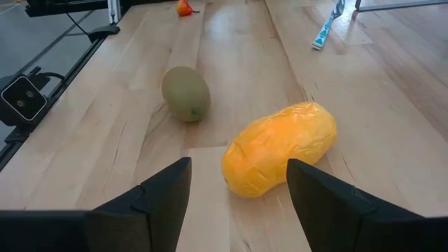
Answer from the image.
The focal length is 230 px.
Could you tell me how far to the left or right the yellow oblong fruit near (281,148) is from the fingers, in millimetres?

right: 31 millimetres

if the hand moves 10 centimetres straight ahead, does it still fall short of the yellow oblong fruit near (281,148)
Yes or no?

no

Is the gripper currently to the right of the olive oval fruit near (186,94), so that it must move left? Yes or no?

yes

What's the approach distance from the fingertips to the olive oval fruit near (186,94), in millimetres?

130 millimetres

